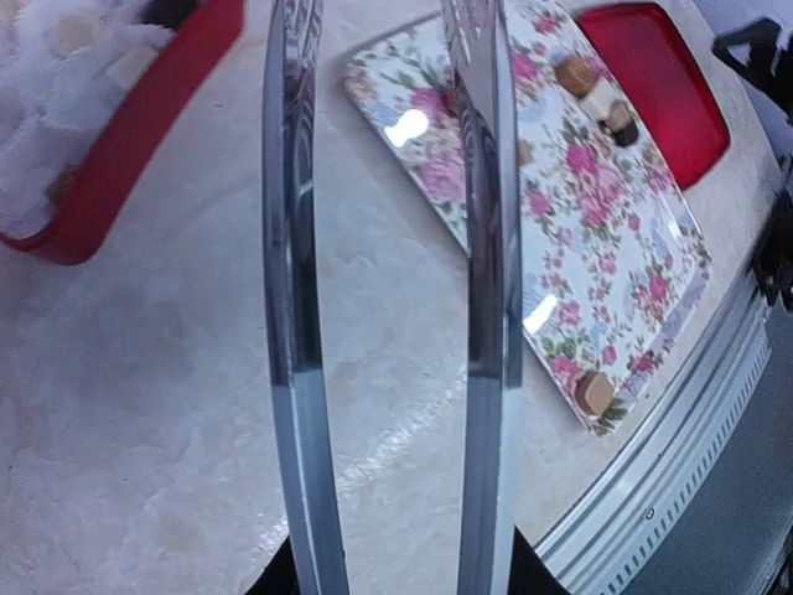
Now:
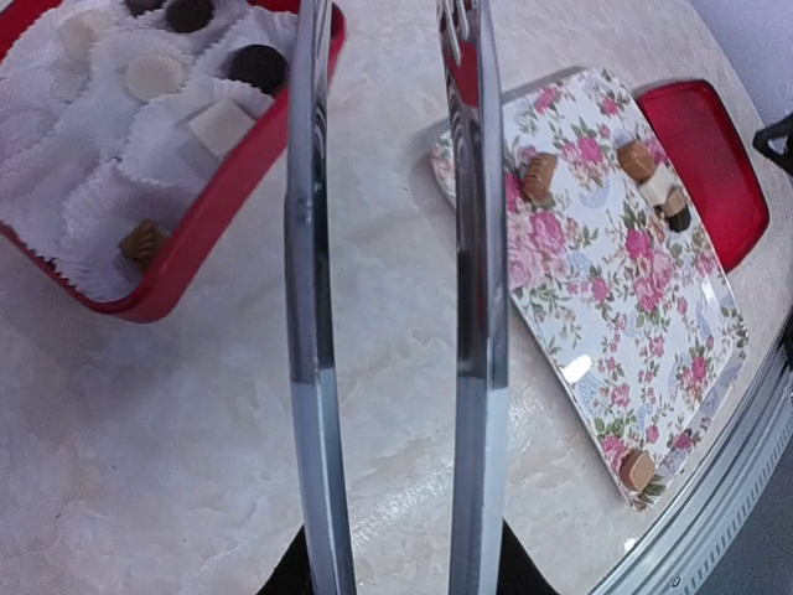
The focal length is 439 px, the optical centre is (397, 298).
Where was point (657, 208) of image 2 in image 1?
[601, 124]
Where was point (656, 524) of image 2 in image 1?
[622, 453]
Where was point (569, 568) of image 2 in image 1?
[528, 498]
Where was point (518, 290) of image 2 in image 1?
[446, 205]
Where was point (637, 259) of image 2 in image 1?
[580, 174]
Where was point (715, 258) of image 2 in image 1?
[669, 175]
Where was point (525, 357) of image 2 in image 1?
[458, 273]
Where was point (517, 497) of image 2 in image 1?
[462, 422]
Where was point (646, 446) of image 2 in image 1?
[603, 368]
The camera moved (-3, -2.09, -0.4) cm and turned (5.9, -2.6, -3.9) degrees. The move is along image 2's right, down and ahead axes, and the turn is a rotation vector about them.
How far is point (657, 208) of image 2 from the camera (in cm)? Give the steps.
Match in image 1: (601, 124)
Lens distortion: too large to triangulate
Depth by eye ≈ 31.1 cm
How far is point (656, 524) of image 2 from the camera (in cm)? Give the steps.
Match in image 1: (622, 453)
Lens distortion: too large to triangulate
Depth by eye ≈ 27.8 cm
